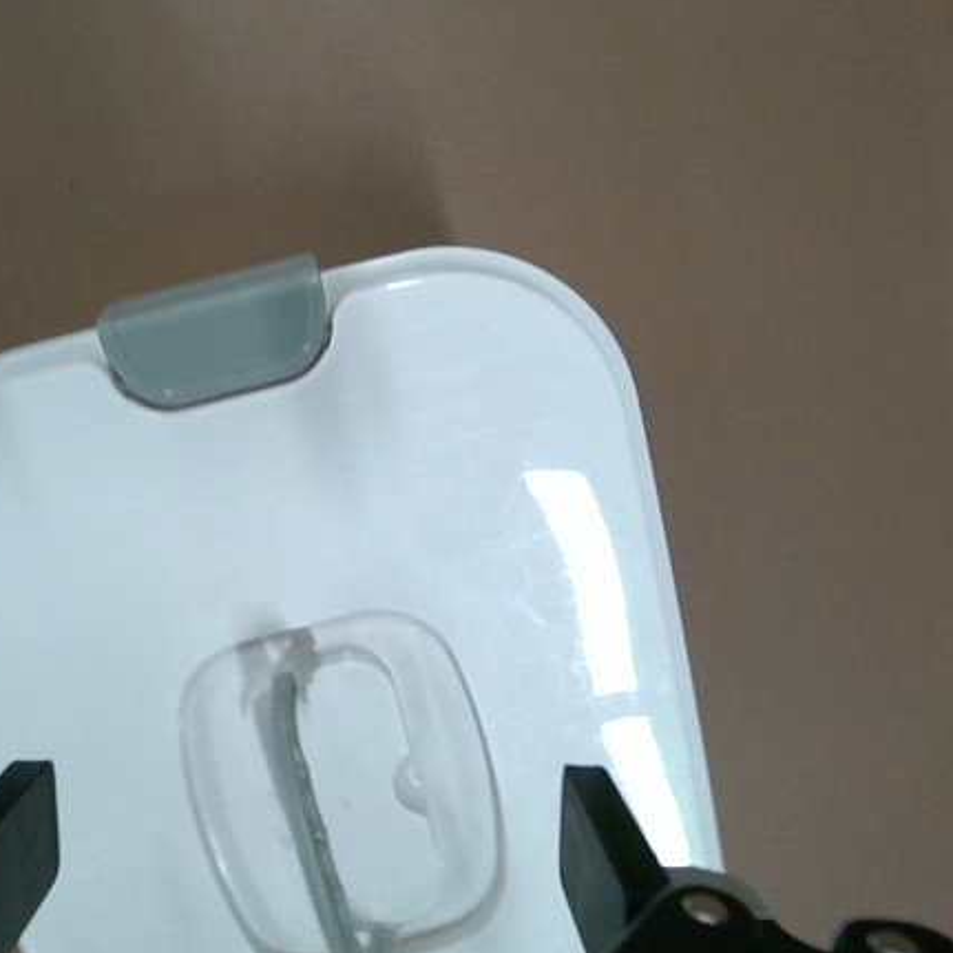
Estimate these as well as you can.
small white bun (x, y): no small white bun in view
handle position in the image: (308, 817)
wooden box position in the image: not found
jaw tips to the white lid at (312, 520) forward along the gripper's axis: 3.9 inches
